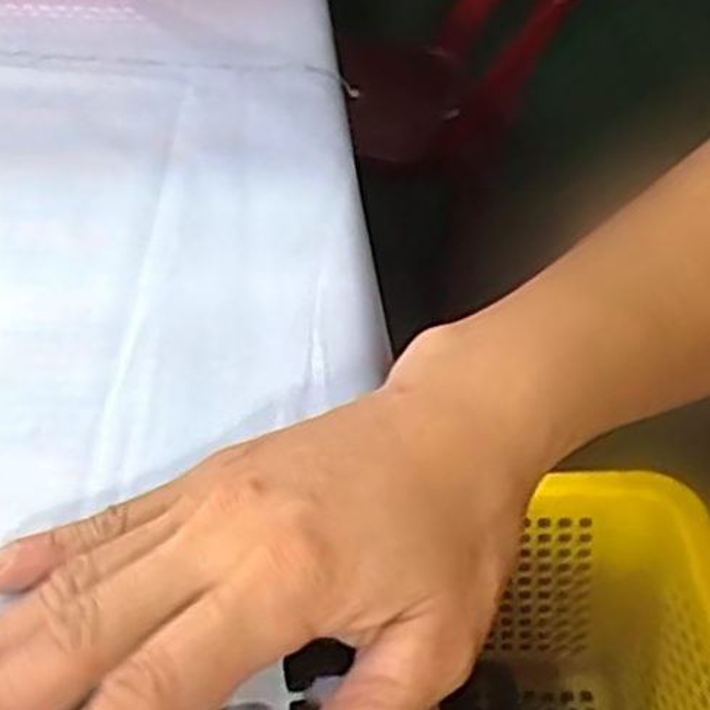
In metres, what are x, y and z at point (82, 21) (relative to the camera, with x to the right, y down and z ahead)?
(-0.141, -0.173, 0.461)

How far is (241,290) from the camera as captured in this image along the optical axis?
0.33m

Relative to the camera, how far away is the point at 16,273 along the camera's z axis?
317 mm

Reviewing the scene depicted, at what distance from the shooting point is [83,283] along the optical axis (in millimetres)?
319

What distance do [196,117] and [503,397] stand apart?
0.23 meters

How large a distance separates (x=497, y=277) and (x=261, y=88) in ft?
7.64

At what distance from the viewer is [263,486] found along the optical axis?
0.726 ft

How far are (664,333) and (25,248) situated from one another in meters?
0.21

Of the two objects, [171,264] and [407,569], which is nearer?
[407,569]

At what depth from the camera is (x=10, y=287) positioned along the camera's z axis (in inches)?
12.24

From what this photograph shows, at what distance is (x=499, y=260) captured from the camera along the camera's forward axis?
8.716 ft

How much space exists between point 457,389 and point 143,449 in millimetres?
95

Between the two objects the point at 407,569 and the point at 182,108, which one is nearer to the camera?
the point at 407,569

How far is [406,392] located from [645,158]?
2.63 metres

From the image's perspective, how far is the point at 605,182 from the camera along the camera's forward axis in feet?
8.83

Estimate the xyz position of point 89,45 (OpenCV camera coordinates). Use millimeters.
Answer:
(-131, -153, 441)

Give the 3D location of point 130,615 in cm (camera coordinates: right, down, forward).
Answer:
(-4.9, 5.7, 20.4)

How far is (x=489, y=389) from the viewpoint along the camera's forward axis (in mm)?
246

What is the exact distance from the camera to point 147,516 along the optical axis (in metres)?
0.24

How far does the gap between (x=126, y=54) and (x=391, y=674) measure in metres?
0.34

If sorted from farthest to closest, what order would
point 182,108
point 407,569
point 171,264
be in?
point 182,108, point 171,264, point 407,569

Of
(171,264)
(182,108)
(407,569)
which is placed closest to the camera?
(407,569)
